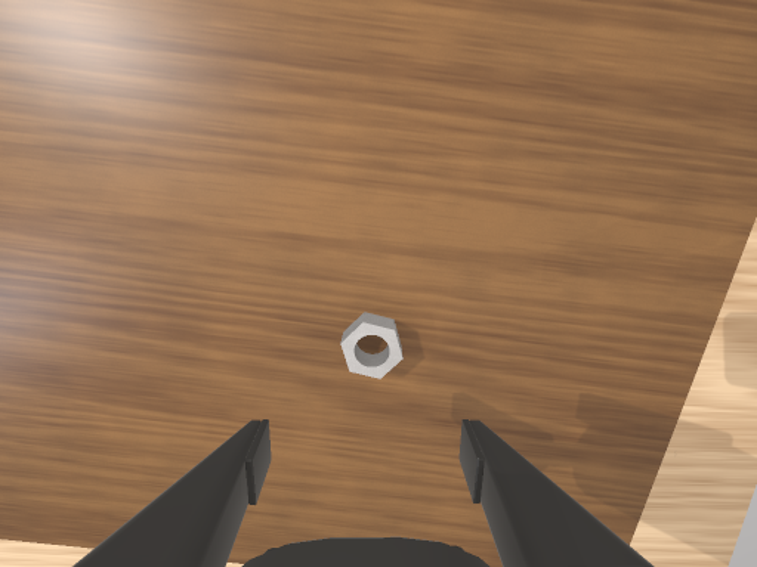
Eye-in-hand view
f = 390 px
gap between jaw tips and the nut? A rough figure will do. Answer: 4 inches.
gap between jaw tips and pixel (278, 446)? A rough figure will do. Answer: 6 inches.
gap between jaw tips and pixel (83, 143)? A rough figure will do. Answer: 8 inches.
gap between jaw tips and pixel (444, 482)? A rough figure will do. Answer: 6 inches.
